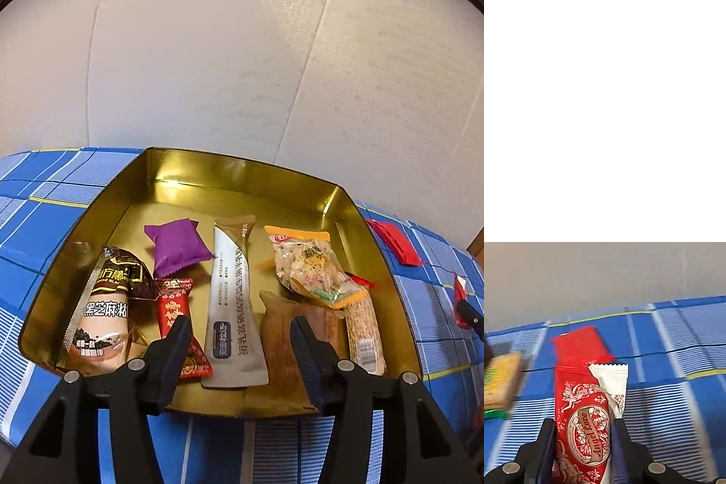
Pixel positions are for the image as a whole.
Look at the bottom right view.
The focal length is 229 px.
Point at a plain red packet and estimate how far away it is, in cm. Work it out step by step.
Pixel: (578, 346)
Edges: (555, 353), (604, 342)
Size in the image = sqrt((604 - 555)**2 + (353 - 342)**2) = 50 px
True size ~ 6.0 cm
Distance = focal length * true size / size in the image = 229 * 6.0 / 50 = 27.5 cm
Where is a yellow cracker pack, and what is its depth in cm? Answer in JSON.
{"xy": [495, 386], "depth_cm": 23.7}
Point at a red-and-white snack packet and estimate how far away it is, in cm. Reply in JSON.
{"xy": [584, 431], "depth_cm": 11.6}
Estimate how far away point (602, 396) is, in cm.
13.1
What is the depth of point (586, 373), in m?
0.14
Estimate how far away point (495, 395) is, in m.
0.23
